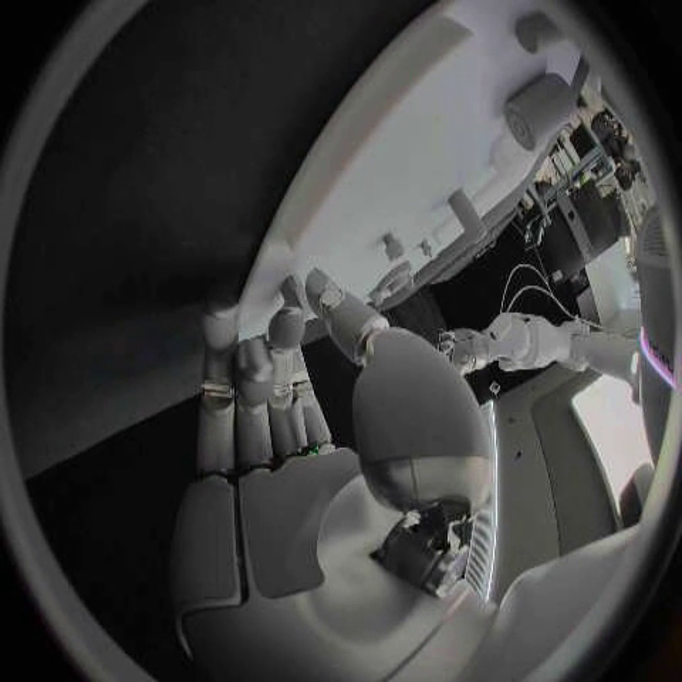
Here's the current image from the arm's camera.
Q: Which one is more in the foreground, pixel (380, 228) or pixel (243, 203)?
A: pixel (243, 203)
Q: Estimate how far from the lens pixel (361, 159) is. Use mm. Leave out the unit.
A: 64
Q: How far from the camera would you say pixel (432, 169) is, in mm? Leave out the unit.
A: 87
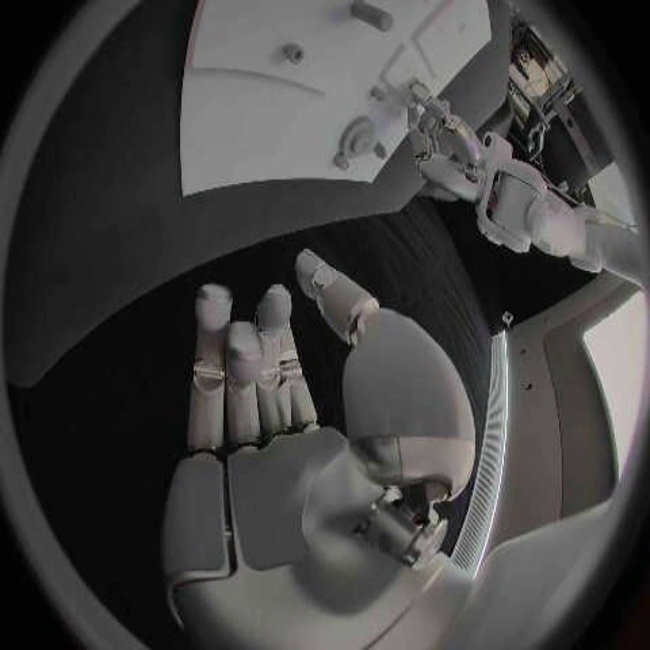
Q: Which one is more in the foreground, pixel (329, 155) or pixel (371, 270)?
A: pixel (329, 155)
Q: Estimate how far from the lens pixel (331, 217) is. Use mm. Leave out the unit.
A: 423
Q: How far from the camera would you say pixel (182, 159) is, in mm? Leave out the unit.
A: 112
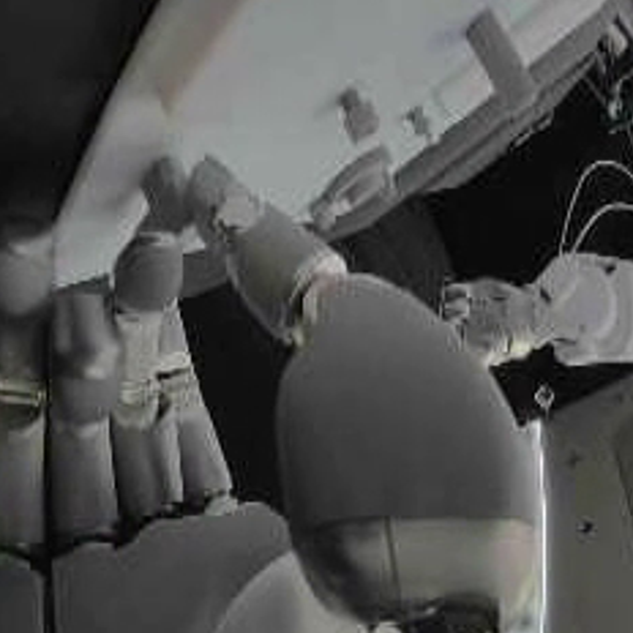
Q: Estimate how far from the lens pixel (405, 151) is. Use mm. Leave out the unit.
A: 358
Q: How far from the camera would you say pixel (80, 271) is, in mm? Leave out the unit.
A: 148
